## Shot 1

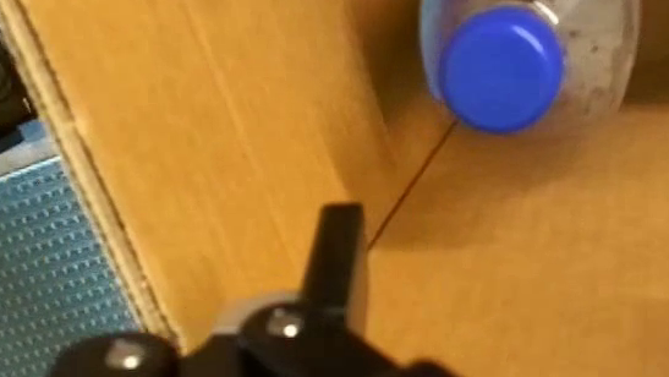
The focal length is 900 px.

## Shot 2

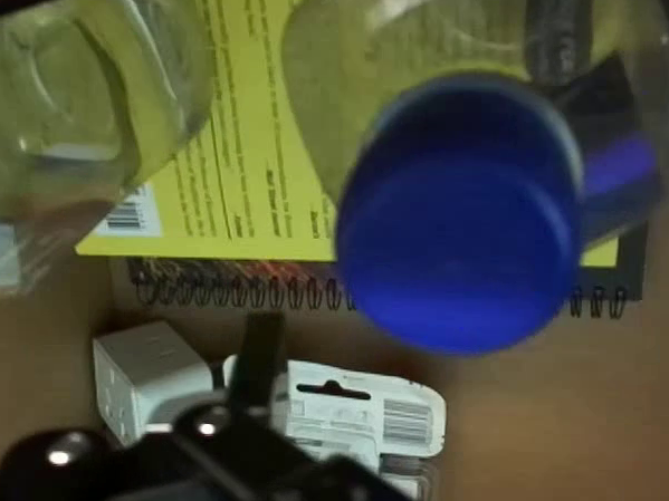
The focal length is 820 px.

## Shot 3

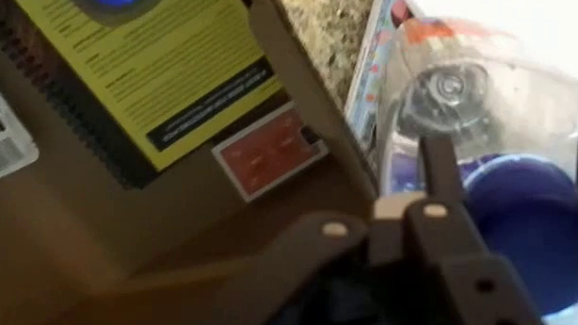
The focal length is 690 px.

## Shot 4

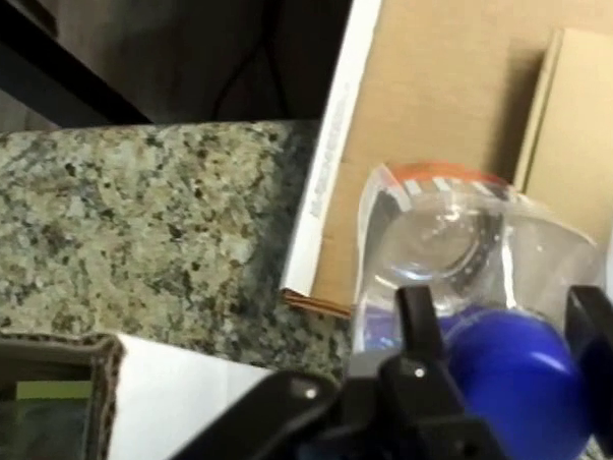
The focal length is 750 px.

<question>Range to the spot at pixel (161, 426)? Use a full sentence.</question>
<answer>The spot at pixel (161, 426) appears at a camera distance of 17.9 centimeters.</answer>
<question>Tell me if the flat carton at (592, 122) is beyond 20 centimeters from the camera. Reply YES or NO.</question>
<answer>YES</answer>
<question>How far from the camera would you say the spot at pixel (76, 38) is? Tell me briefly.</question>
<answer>The spot at pixel (76, 38) sits 142.7 centimeters from the camera.</answer>
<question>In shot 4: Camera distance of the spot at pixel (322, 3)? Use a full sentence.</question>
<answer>Seen from the camera, the spot at pixel (322, 3) lies at a depth of 134.8 centimeters.</answer>
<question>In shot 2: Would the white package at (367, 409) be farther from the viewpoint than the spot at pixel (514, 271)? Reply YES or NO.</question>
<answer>YES</answer>
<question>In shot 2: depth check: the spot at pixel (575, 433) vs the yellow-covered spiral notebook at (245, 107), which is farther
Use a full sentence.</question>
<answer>When the spot at pixel (575, 433) and the yellow-covered spiral notebook at (245, 107) are compared by camera distance, the farther is the spot at pixel (575, 433).</answer>
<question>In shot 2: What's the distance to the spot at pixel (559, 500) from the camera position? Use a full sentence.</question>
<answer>The estimated depth of the spot at pixel (559, 500) from the camera is 38.4 centimeters.</answer>
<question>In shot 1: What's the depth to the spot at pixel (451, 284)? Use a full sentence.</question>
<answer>The depth at the spot at pixel (451, 284) is 22.8 centimeters.</answer>
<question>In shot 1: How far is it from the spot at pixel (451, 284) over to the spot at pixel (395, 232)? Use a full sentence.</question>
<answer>The direct distance between the spot at pixel (451, 284) and the spot at pixel (395, 232) works out to 4.8 centimeters.</answer>
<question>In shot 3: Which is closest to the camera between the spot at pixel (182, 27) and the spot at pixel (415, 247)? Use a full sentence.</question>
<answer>Between the spot at pixel (182, 27) and the spot at pixel (415, 247), the one more in the foreground is the spot at pixel (415, 247).</answer>
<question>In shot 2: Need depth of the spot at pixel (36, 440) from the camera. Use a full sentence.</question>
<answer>The camera sees the spot at pixel (36, 440) at a depth of 10.8 centimeters.</answer>
